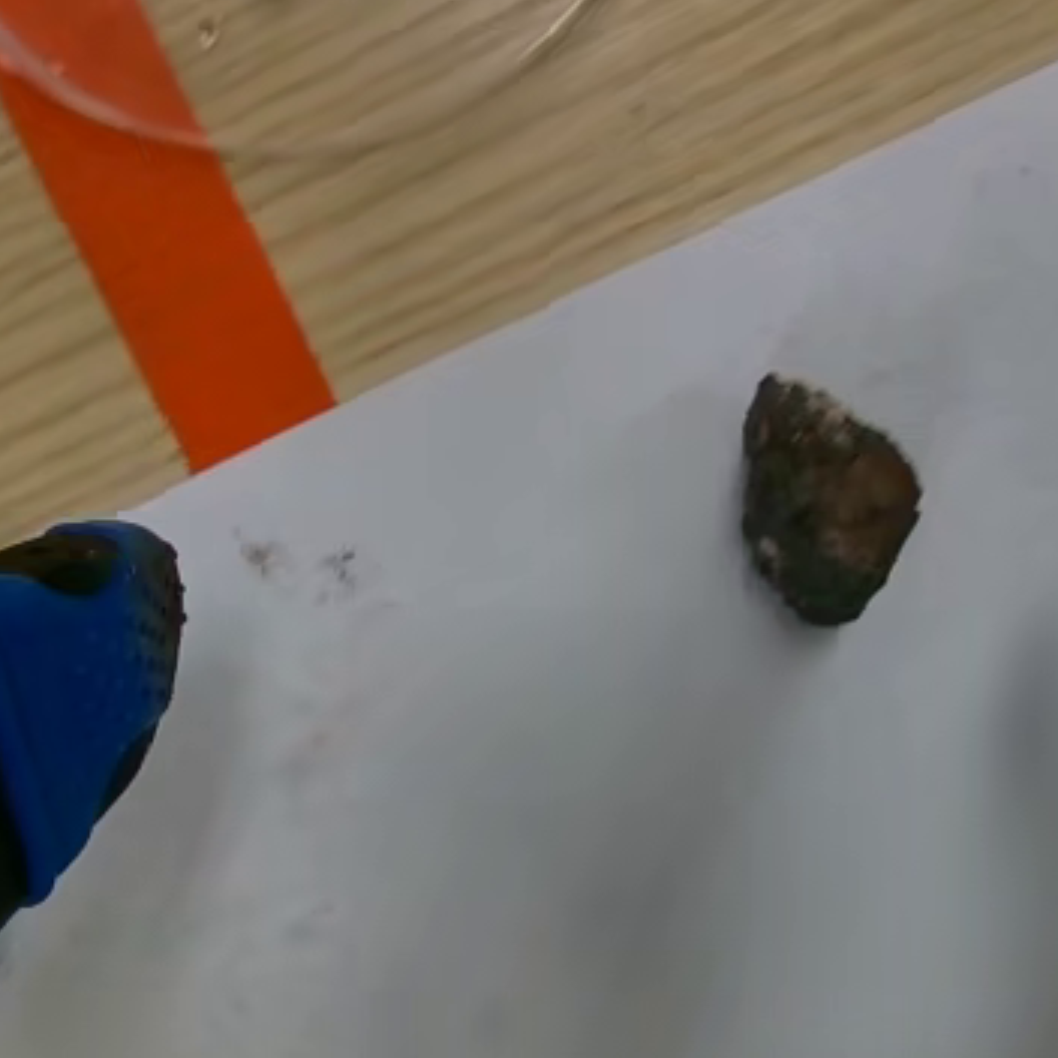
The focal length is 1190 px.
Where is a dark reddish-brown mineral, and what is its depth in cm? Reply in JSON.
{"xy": [834, 491], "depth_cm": 12.5}
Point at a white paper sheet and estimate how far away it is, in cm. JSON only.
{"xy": [554, 912], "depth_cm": 15.6}
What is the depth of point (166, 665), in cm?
11.3
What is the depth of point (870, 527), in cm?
12.7
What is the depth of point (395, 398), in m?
0.142
